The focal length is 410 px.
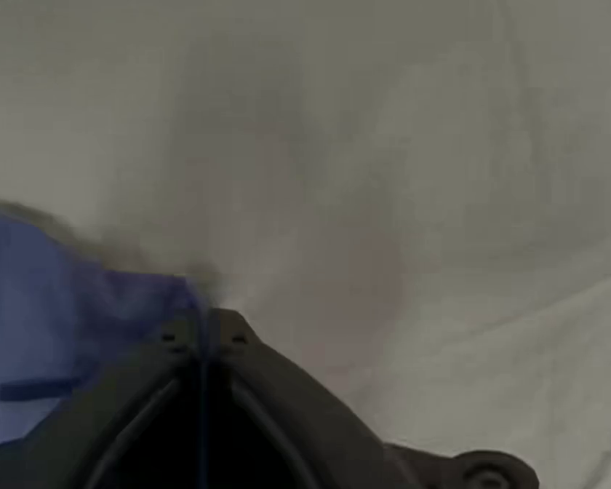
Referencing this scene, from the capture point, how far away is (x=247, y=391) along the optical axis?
0.081m

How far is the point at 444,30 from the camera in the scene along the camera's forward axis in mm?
190

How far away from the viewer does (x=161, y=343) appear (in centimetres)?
9.4

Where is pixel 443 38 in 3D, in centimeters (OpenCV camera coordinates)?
(7.5, -9.9, 18.8)

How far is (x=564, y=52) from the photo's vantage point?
220mm

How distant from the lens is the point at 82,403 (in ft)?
0.229

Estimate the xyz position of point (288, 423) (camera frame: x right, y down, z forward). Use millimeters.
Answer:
(-2, 33, 73)

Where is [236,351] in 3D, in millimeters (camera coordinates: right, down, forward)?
(-15, 25, 93)

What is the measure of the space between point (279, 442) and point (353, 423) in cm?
1.4

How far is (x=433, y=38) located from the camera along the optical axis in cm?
18.5

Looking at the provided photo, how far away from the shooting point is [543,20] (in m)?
0.225

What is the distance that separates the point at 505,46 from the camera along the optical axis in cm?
20.3

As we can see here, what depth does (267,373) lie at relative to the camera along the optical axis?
85 mm
